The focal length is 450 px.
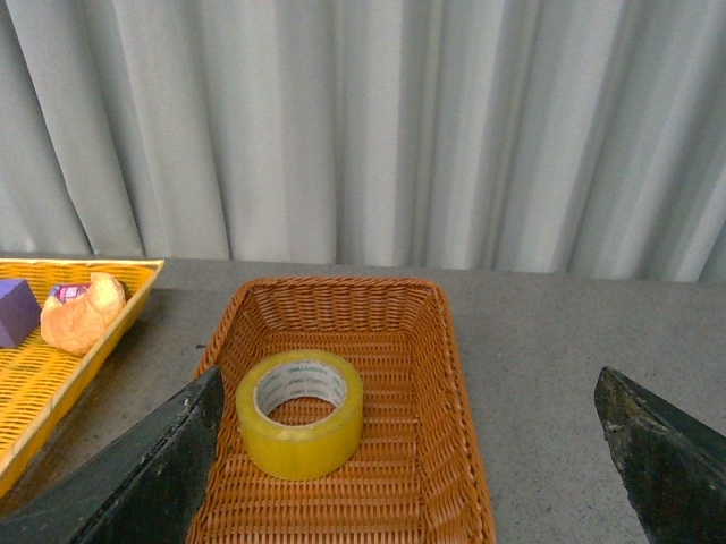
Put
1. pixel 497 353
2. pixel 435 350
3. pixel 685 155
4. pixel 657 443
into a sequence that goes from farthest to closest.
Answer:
1. pixel 685 155
2. pixel 497 353
3. pixel 435 350
4. pixel 657 443

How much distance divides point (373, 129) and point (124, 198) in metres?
0.40

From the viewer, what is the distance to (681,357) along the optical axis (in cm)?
53.5

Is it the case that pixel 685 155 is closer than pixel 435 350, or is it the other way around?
pixel 435 350

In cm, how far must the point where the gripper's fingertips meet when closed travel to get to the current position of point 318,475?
31.6

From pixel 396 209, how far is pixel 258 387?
0.37 meters

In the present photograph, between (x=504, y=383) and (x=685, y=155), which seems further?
(x=685, y=155)

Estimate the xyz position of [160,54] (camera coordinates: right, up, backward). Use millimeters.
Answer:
(-251, 276, -554)

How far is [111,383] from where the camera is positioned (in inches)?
19.46

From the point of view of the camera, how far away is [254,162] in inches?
25.67

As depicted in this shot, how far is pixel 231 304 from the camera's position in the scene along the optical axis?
50.8 cm

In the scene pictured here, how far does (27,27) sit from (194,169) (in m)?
0.24

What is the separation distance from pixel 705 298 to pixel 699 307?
3.4 centimetres

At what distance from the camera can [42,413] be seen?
0.38m

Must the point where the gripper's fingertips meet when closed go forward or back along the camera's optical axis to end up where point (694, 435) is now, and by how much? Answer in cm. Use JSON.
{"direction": "back", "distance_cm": 2.5}

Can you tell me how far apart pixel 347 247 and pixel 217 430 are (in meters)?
0.66

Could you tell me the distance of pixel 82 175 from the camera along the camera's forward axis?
642mm

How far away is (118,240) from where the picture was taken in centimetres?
72.1

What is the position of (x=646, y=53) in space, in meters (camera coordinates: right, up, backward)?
(0.365, 0.290, -0.578)

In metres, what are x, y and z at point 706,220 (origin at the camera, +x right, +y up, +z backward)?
(0.491, 0.082, -0.641)

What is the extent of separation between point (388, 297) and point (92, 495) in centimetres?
49.0

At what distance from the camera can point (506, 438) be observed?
0.43 metres

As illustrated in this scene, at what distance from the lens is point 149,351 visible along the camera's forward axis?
0.54m

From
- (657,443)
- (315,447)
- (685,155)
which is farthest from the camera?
(685,155)

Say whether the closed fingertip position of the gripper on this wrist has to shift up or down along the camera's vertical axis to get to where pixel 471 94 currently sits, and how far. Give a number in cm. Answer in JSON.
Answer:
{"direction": "up", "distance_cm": 26.6}

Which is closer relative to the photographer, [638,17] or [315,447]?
[315,447]

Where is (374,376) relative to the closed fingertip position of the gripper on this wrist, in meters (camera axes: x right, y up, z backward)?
(0.004, -0.085, -0.389)
